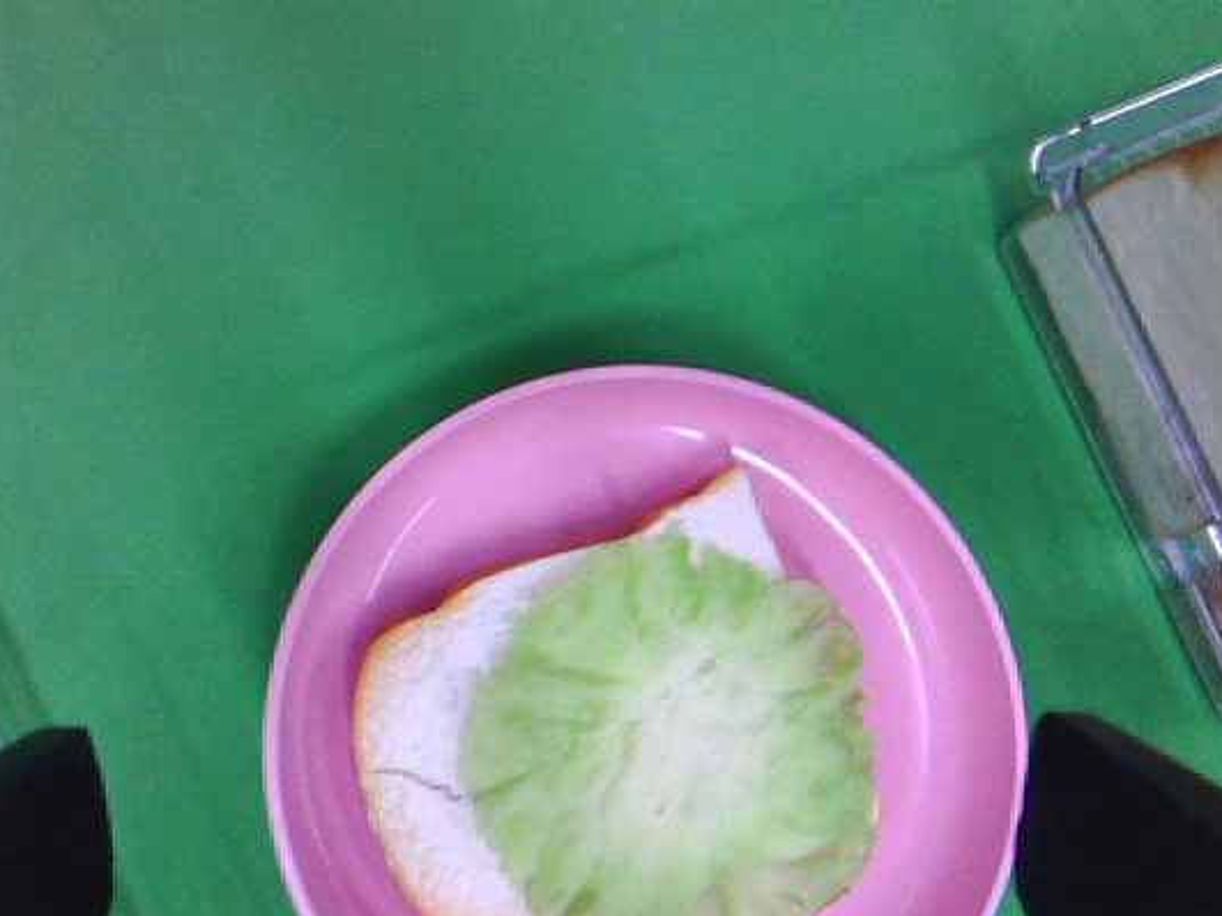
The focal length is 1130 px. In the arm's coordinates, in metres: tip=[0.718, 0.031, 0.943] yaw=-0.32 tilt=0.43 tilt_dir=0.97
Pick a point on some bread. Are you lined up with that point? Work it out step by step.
Bread: at (422, 668)
Where the gripper would land: (457, 653)
Error right in the picture ≈ -0.009 m
Error up in the picture ≈ -0.003 m
Picture right, in the arm's axes = (cos(yaw), sin(yaw)) = (cos(-0.32), sin(-0.32)) = (0.949, -0.315)
Picture up, in the arm's axes = (-sin(yaw), cos(yaw)) = (0.315, 0.949)
Move = error right * picture right + error up * picture up = -0.009 * (0.949, -0.315) + (-0.003) * (0.315, 0.949) = (-0.009, 0.000) m
Target = tip + move = (0.718, 0.031) + (-0.009, 0.000) = (0.709, 0.031) m
Length of the move = sqrt((-0.009)^2 + 0.000^2) = 0.009 m
Lined up (within 0.02 m)? 0.009 < 0.02, so yes
